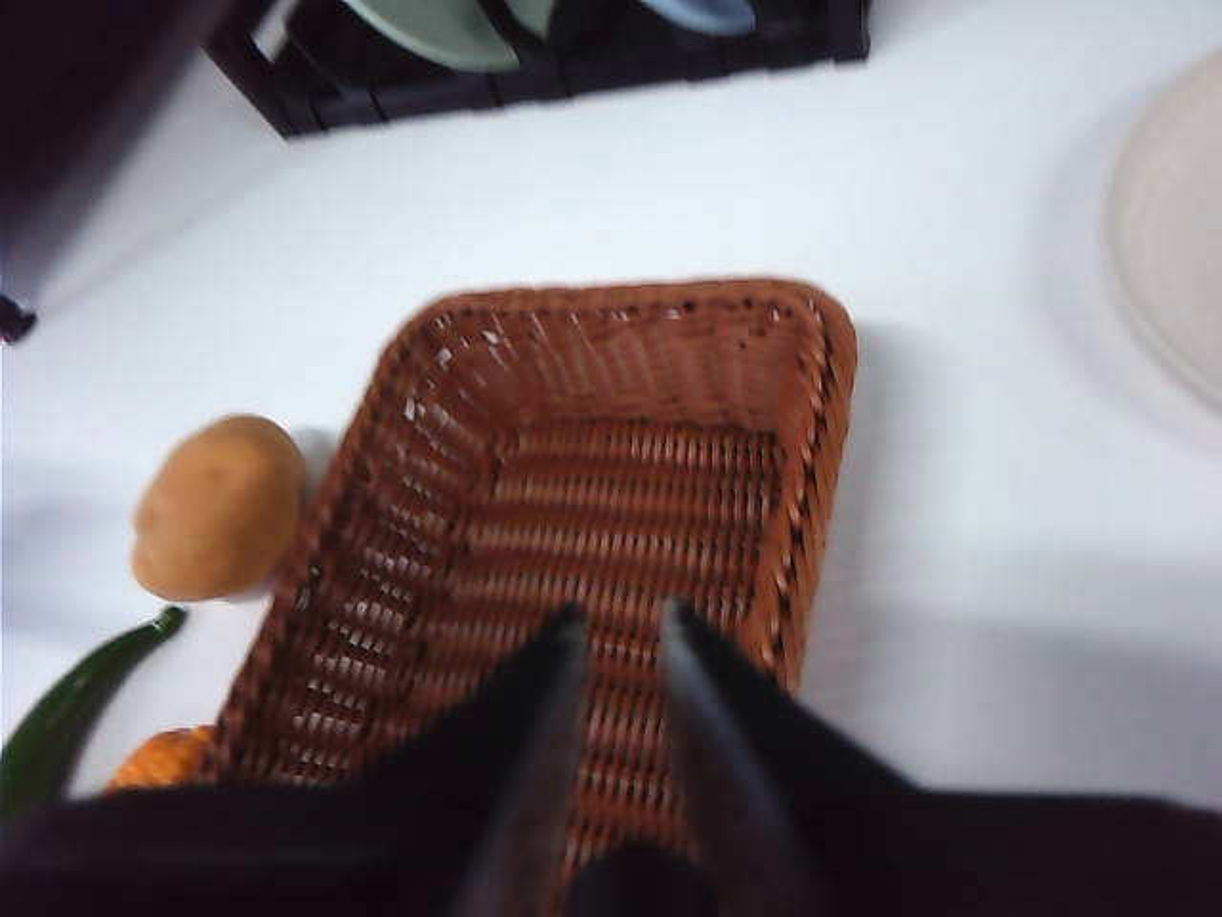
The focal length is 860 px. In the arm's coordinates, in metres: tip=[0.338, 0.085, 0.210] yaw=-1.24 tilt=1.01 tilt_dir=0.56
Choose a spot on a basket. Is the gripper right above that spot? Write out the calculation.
Basket: at (575, 553)
Spot straight below the gripper: (829, 867)
Gap right in the picture ≈ -0.083 m
Gap up in the picture ≈ 0.116 m
Picture right, in the arm's axes = (cos(yaw), sin(yaw)) = (cos(-1.24), sin(-1.24)) = (0.325, -0.946)
Picture up, in the arm's axes = (-sin(yaw), cos(yaw)) = (0.946, 0.325)
Move = gap right * picture right + gap up * picture up = -0.083 * (0.325, -0.946) + 0.116 * (0.946, 0.325) = (0.083, 0.116) m
Target = tip + move = (0.338, 0.085) + (0.083, 0.116) = (0.421, 0.201) m
Length of the move = sqrt(0.083^2 + 0.116^2) = 0.143 m
Lined up (within 0.02 m)? 0.143 >= 0.02, so no
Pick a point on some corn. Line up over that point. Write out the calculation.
Corn: at (163, 761)
Spot straight below the gripper: (829, 867)
Gap right in the picture ≈ -0.237 m
Gap up in the picture ≈ 0.042 m
Picture right, in the arm's axes = (cos(yaw), sin(yaw)) = (cos(-1.24), sin(-1.24)) = (0.325, -0.946)
Picture up, in the arm's axes = (-sin(yaw), cos(yaw)) = (0.946, 0.325)
Move = gap right * picture right + gap up * picture up = -0.237 * (0.325, -0.946) + 0.042 * (0.946, 0.325) = (-0.037, 0.238) m
Target = tip + move = (0.338, 0.085) + (-0.037, 0.238) = (0.301, 0.323) m
Length of the move = sqrt((-0.037)^2 + 0.238^2) = 0.241 m
Already lined up (within 0.02 m)? 0.241 >= 0.02, so no
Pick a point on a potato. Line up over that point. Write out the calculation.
Potato: at (214, 509)
Spot straight below the gripper: (829, 867)
Gap right in the picture ≈ -0.224 m
Gap up in the picture ≈ 0.136 m
Picture right, in the arm's axes = (cos(yaw), sin(yaw)) = (cos(-1.24), sin(-1.24)) = (0.325, -0.946)
Picture up, in the arm's axes = (-sin(yaw), cos(yaw)) = (0.946, 0.325)
Move = gap right * picture right + gap up * picture up = -0.224 * (0.325, -0.946) + 0.136 * (0.946, 0.325) = (0.056, 0.256) m
Target = tip + move = (0.338, 0.085) + (0.056, 0.256) = (0.394, 0.341) m
Length of the move = sqrt(0.056^2 + 0.256^2) = 0.262 m
Already lined up (within 0.02 m)? 0.262 >= 0.02, so no
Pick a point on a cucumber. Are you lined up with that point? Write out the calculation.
Cucumber: at (77, 707)
Spot straight below the gripper: (829, 867)
Gap right in the picture ≈ -0.329 m
Gap up in the picture ≈ 0.080 m
Picture right, in the arm's axes = (cos(yaw), sin(yaw)) = (cos(-1.24), sin(-1.24)) = (0.325, -0.946)
Picture up, in the arm's axes = (-sin(yaw), cos(yaw)) = (0.946, 0.325)
Move = gap right * picture right + gap up * picture up = -0.329 * (0.325, -0.946) + 0.080 * (0.946, 0.325) = (-0.031, 0.337) m
Target = tip + move = (0.338, 0.085) + (-0.031, 0.337) = (0.307, 0.422) m
Length of the move = sqrt((-0.031)^2 + 0.337^2) = 0.338 m
Lined up (within 0.02 m)? 0.338 >= 0.02, so no
